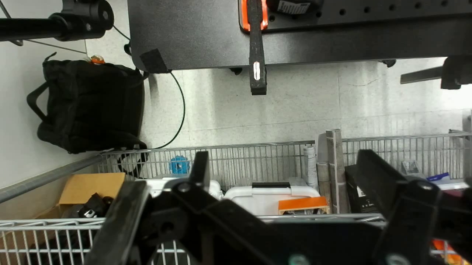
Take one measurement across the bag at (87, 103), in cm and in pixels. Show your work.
Actual size ≈ 27.3 cm
Endpoints: (86, 150), (88, 62)
Size in pixels = √((88 − 86)² + (150 − 62)²) = 88 px
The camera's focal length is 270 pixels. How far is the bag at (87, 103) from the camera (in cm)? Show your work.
Distance from the camera = focal length × actual size ÷ size in pixels = 270 × 27.3 ÷ 88 = 83.8 cm
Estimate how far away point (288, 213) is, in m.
0.777
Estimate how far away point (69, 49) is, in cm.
101.5
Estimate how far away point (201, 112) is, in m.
1.138
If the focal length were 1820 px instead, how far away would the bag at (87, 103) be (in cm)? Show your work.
Distance from the camera = focal length × actual size ÷ size in pixels = 1820 × 27.3 ÷ 88 = 564.6 cm
